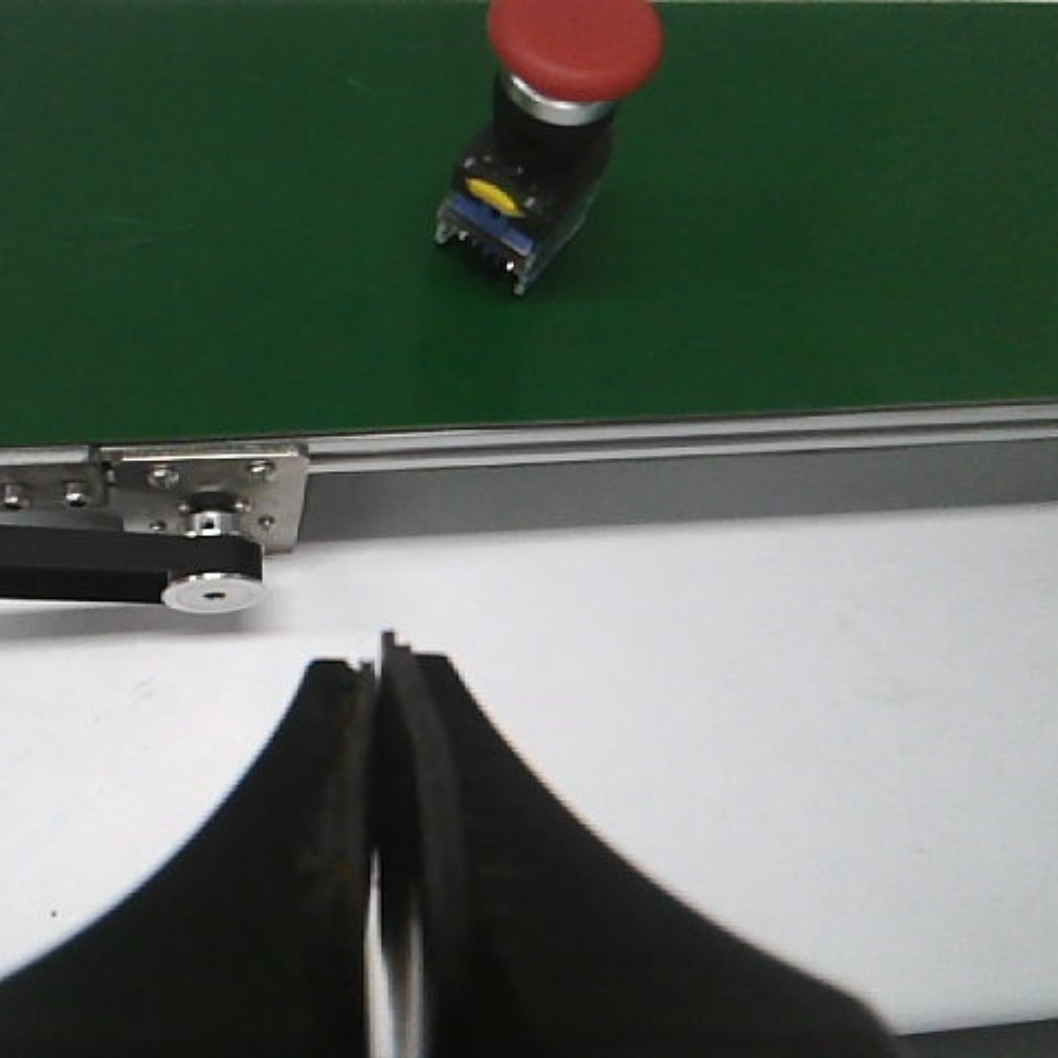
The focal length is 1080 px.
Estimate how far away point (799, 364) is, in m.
0.30
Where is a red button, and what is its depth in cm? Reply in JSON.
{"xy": [578, 49], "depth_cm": 23.0}
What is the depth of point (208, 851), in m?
0.08
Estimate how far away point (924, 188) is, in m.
0.33
